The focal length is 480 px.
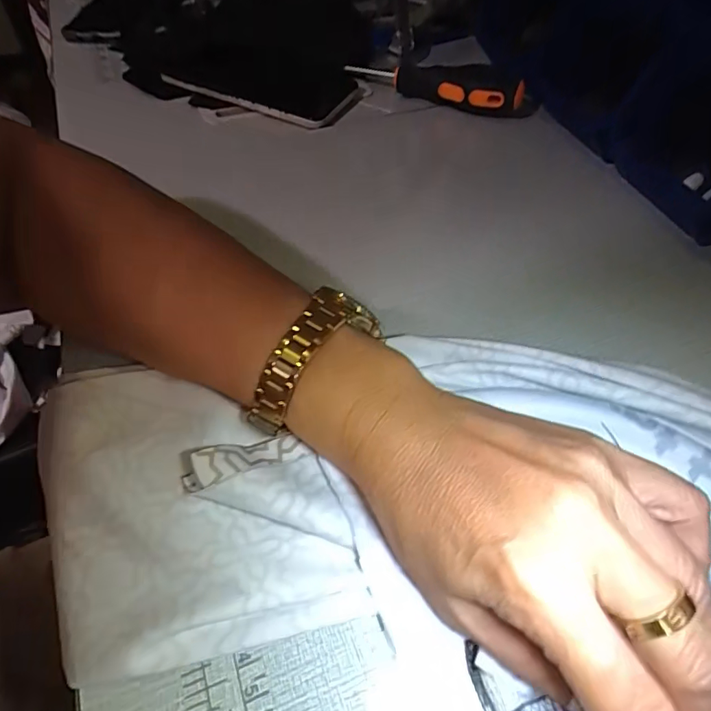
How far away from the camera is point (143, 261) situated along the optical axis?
21.0 centimetres

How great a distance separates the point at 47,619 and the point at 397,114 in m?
0.465

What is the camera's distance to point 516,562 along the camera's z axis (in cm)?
12.9

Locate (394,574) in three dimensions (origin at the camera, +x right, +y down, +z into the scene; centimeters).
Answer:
(1.5, 8.1, 17.6)

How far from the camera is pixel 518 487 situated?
141 mm

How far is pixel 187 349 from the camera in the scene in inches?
8.42

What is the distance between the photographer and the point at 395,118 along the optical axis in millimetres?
439

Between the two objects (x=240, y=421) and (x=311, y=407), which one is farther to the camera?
(x=240, y=421)

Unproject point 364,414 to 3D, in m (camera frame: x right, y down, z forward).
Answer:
(0.003, 0.022, 0.176)

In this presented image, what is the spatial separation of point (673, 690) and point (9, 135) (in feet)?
0.994

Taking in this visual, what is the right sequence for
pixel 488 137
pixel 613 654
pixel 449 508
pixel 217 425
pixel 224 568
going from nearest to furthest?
pixel 613 654 → pixel 449 508 → pixel 224 568 → pixel 217 425 → pixel 488 137

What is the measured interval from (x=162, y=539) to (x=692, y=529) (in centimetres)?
18.4

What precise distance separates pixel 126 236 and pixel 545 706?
0.239 meters

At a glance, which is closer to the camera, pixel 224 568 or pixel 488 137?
pixel 224 568

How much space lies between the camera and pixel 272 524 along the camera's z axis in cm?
18.6

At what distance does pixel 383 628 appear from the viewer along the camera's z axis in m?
0.170

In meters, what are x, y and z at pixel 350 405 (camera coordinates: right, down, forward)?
(-0.002, 0.019, 0.179)

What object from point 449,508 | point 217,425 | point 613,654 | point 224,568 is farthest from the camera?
point 217,425

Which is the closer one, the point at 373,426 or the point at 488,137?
the point at 373,426

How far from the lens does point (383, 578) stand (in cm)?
17.5

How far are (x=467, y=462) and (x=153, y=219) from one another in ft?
0.578

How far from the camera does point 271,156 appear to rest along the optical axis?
43.8 cm

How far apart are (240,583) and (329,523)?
3.7 centimetres
